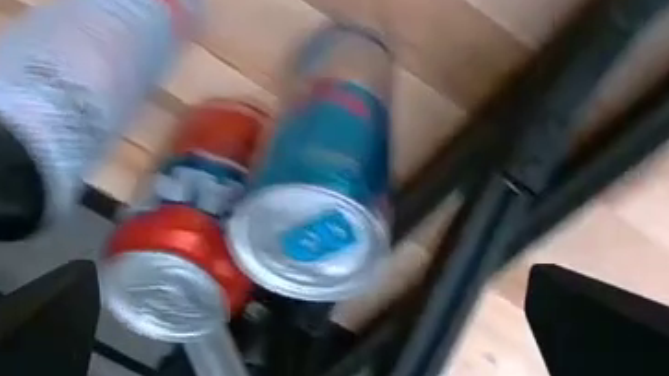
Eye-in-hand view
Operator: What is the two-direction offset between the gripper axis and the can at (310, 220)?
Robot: right 0.002 metres / down 0.026 metres
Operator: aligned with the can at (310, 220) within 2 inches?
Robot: yes
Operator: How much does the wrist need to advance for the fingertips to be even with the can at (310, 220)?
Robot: about 0.086 metres
